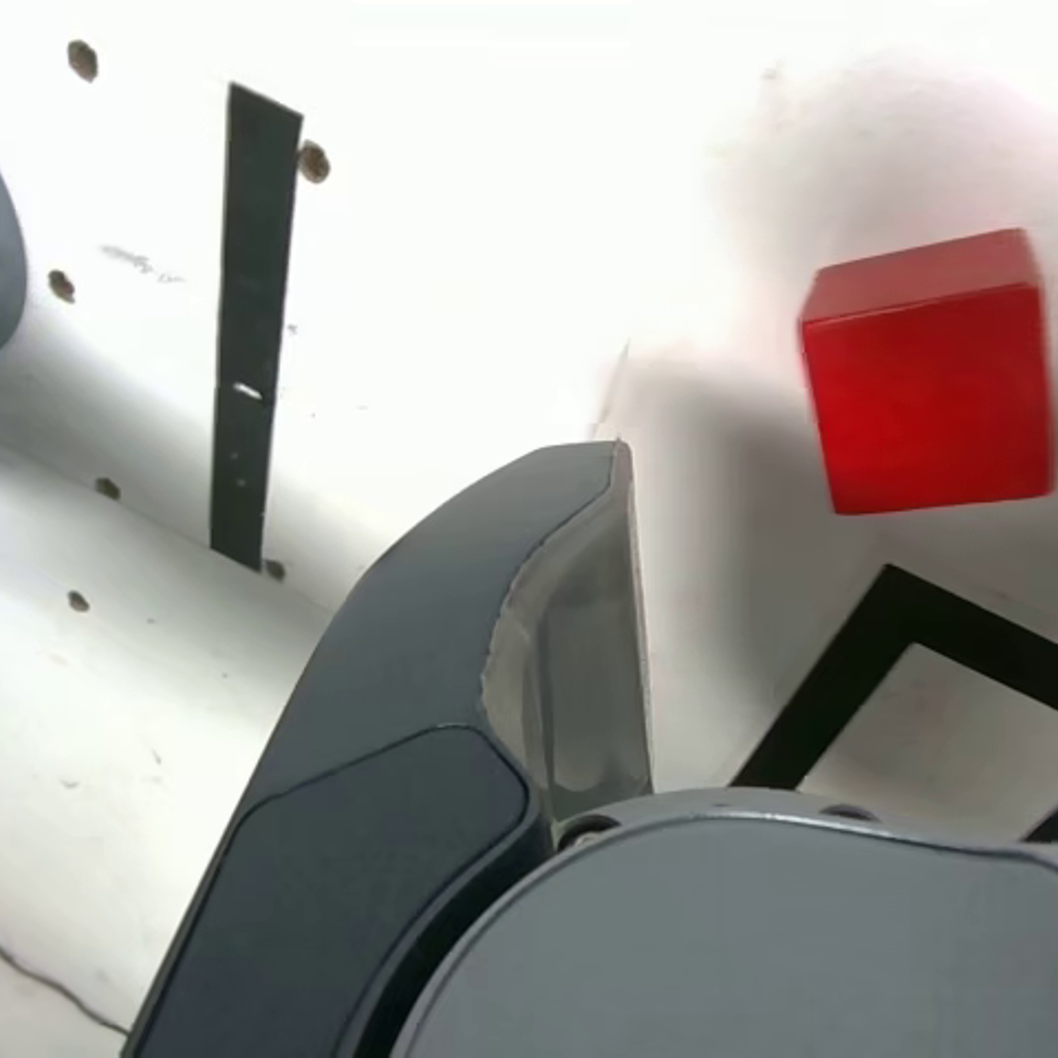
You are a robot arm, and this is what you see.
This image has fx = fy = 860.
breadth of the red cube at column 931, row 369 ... 3.9 cm
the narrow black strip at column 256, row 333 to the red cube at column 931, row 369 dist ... 18.0 cm
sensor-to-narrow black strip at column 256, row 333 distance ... 23.6 cm
